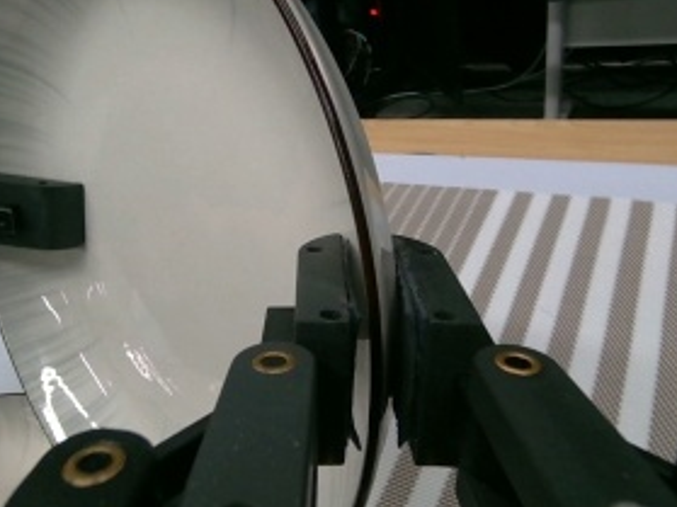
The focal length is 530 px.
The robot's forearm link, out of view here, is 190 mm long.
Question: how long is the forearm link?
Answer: 190 mm

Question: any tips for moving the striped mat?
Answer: Clear anything off it first, then lift it by an edge so it doesn't crease or drag.

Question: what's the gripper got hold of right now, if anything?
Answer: It's gripping the rim of a glossy, pale plate-like dish.

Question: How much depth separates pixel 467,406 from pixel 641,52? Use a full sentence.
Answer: From the camera, pixel 641,52 is more distant than pixel 467,406 by 157.6 cm.

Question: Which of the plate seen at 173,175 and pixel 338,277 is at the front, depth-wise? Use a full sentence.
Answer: The nearer to the camera, of the plate seen at 173,175 and pixel 338,277, is pixel 338,277.

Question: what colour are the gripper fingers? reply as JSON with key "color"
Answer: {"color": "black"}

